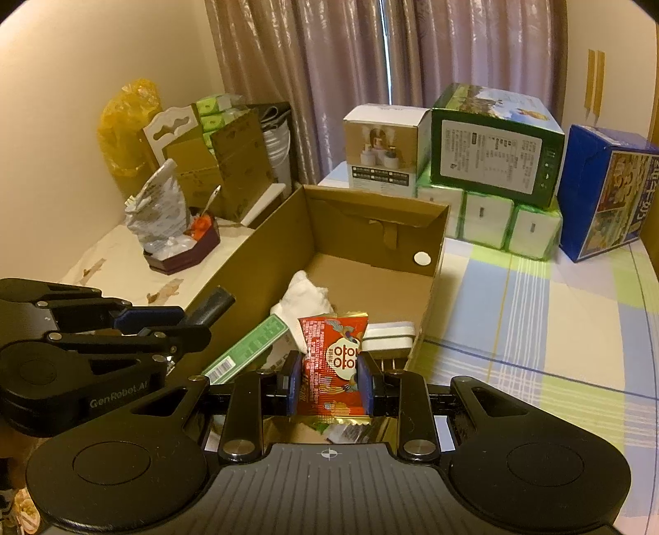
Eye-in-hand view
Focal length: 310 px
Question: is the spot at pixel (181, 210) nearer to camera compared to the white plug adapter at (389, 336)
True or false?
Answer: False

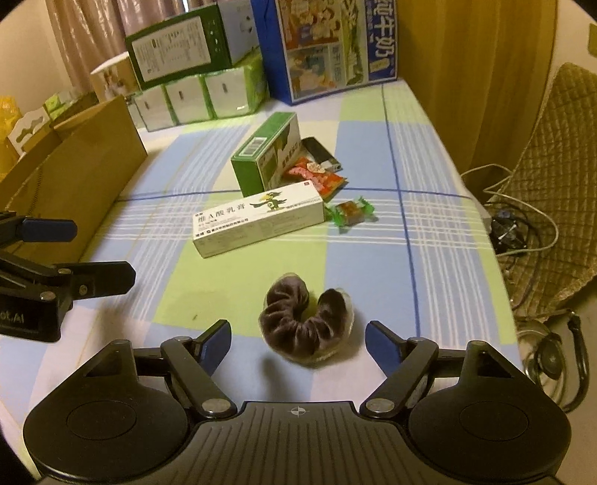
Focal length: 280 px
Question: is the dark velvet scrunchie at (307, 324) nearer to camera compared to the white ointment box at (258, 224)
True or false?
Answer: True

